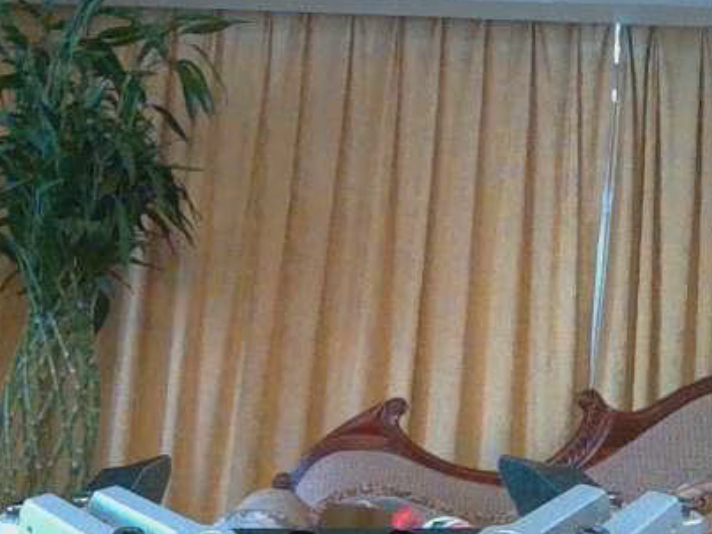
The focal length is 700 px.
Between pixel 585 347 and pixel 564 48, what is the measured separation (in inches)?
44.23

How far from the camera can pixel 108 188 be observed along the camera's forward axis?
6.486 feet

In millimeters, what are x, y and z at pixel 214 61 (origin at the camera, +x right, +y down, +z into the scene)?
(-563, -813, 2765)

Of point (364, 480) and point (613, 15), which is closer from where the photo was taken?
point (364, 480)

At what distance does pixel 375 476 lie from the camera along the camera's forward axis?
1934mm

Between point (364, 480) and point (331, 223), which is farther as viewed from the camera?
point (331, 223)

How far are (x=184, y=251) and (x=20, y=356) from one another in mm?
838

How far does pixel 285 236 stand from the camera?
265.8 centimetres

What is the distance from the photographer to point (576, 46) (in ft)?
8.91

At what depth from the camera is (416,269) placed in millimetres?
2612

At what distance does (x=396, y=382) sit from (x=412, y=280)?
1.257 feet

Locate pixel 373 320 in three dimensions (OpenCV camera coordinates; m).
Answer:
(0.062, 0.202, 2.593)

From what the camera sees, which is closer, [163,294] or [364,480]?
[364,480]

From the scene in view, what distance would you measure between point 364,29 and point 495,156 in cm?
71.3

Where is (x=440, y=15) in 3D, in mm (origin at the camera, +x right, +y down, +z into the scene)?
(315, -951, 2720)

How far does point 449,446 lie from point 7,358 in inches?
67.57

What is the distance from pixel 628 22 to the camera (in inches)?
106.65

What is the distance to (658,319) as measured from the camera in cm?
258.9

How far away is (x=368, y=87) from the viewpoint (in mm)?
2734

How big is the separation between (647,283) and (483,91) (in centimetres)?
93.3

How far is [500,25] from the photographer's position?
2.75 m
